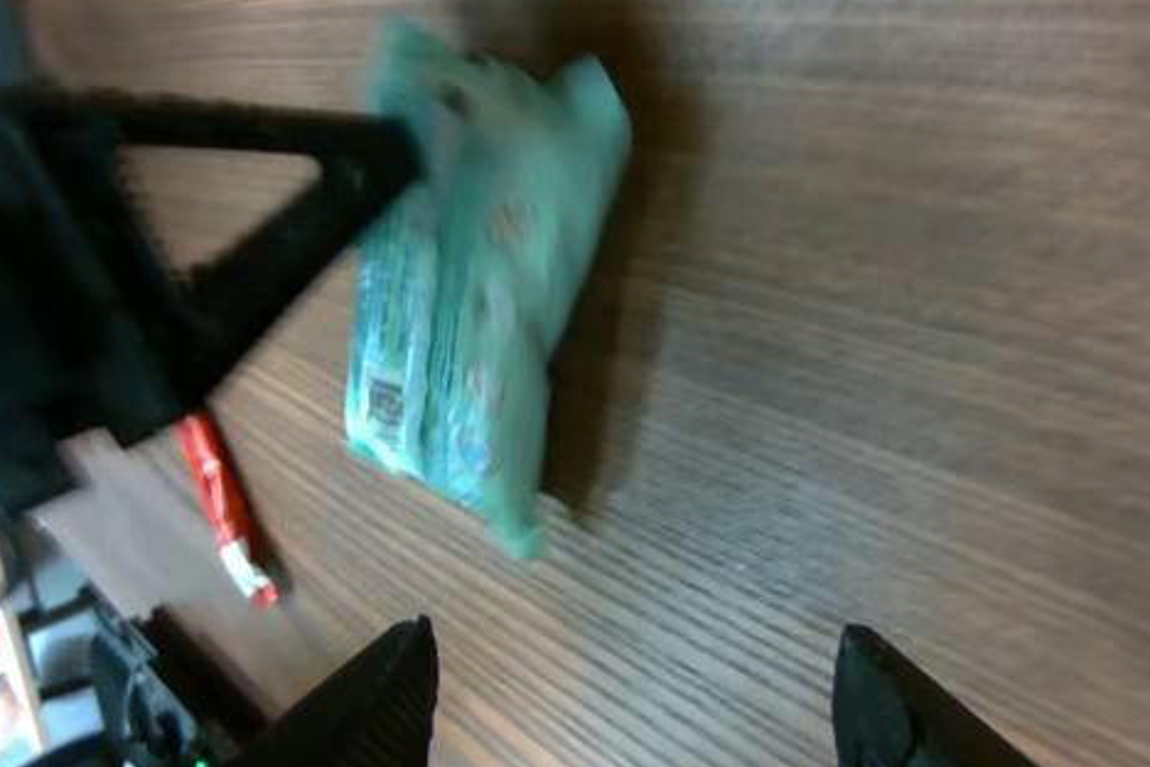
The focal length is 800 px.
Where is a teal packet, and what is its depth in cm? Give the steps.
Location: (475, 249)
Endpoints: (421, 478), (510, 67)
Apparent size = sqrt((510 - 421)^2 + (478 - 67)^2) = 421 px
Physical size: about 10.1 cm
Depth = focal length * physical size / apparent size = 800 * 10.1 / 421 = 19.2 cm
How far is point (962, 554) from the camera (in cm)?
14.7
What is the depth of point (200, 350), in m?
0.156
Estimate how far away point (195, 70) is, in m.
0.293
